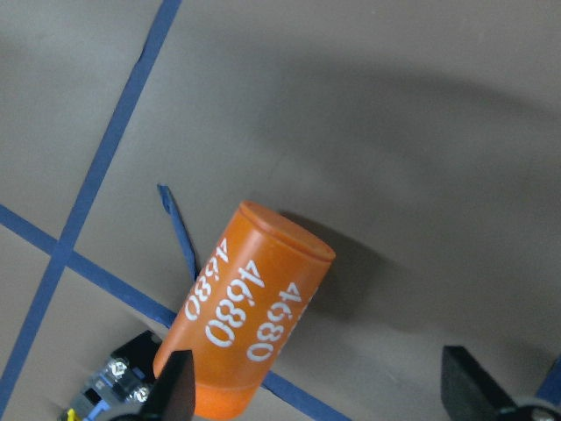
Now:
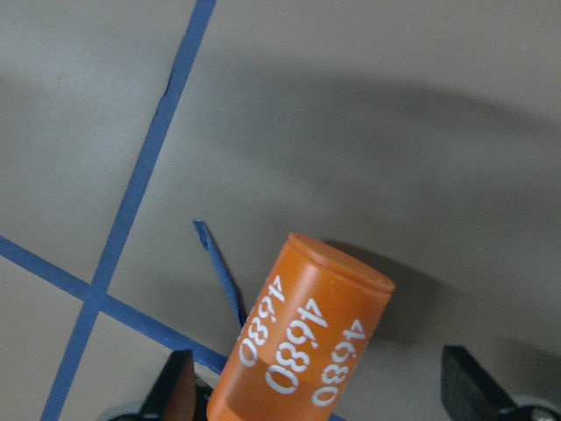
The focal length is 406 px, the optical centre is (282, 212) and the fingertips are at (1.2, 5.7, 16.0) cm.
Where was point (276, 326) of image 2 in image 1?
[218, 284]
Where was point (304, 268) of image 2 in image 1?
[249, 233]
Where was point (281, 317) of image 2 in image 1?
[224, 276]
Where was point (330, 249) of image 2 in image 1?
[280, 218]
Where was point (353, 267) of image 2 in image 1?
[295, 234]
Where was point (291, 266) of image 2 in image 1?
[238, 230]
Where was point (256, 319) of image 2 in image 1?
[202, 278]
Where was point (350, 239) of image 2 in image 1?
[303, 212]
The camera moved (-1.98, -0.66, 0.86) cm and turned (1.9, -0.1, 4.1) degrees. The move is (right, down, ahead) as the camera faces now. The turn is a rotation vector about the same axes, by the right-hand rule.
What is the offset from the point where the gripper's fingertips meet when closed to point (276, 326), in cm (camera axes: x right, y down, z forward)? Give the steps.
In image 1: (218, 284)
Lens distortion: small
Without the rotation = (218, 284) rotated by (-1.9, 0.1, -4.1) degrees = (224, 302)
Disparity in x = 224 - 276 = -52 px
Pixels from centre = 224 - 282 = -58 px
Depth = (focal length * move right - pixels from centre * move ahead) / disparity = (406 * (-1.98) - (-58) * 0.86) / (-52) = (-803.88 - (-49.88)) / (-52) = -754 / (-52) = 14.5 cm
Right of the camera = (x - centre x) * depth / focal length = (276 - 282) * 14.5 / 406 = -0.2 cm
Down from the camera = (y - centre y) * depth / focal length = (326 - 212) * 14.5 / 406 = 4.1 cm
Offset = (right, down, depth) - fingertips = (-0.2, 4.1, 14.5) - (1.2, 5.7, 16.0) = (-1.4, -1.6, -1.5) cm
Between the fingers? no
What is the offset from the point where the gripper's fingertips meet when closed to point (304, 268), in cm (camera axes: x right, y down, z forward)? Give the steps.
In image 1: (249, 233)
Lens distortion: small
Without the rotation = (249, 233) rotated by (-1.9, 0.1, -4.1) degrees = (252, 249)
Disparity in x = 252 - 304 = -52 px
Pixels from centre = 252 - 282 = -30 px
Depth = (focal length * move right - pixels from centre * move ahead) / disparity = (406 * (-1.98) - (-30) * 0.86) / (-52) = (-803.88 - (-25.8)) / (-52) = -778.08 / (-52) = 15.0 cm
Right of the camera = (x - centre x) * depth / focal length = (304 - 282) * 15.0 / 406 = 0.8 cm
Down from the camera = (y - centre y) * depth / focal length = (268 - 212) * 15.0 / 406 = 2.1 cm
Offset = (right, down, depth) - fingertips = (0.8, 2.1, 15.0) - (1.2, 5.7, 16.0) = (-0.4, -3.6, -1.0) cm
Between the fingers? no
